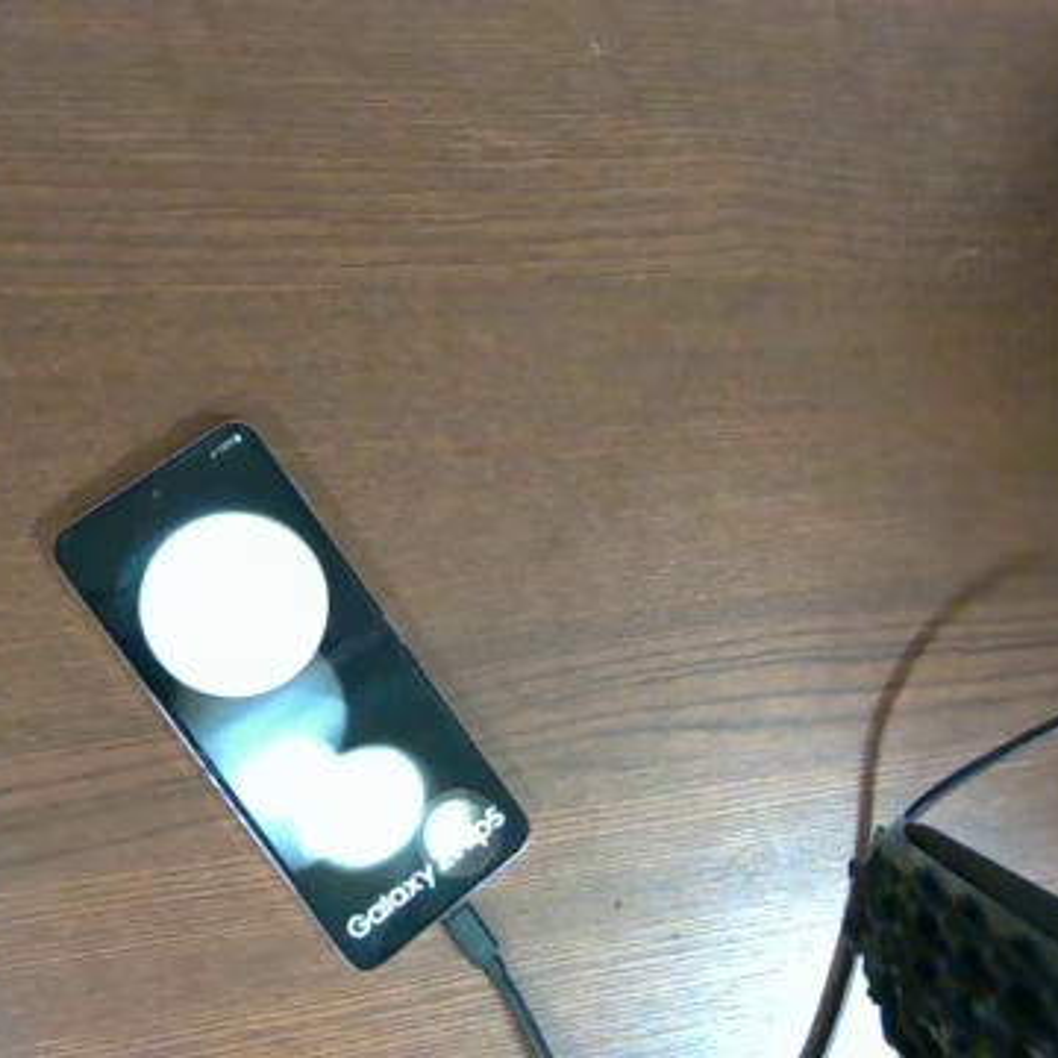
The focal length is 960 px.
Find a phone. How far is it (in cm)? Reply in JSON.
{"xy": [204, 562], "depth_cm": 28.9}
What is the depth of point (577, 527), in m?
0.323
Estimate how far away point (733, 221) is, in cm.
34.5
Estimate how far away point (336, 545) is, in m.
0.298
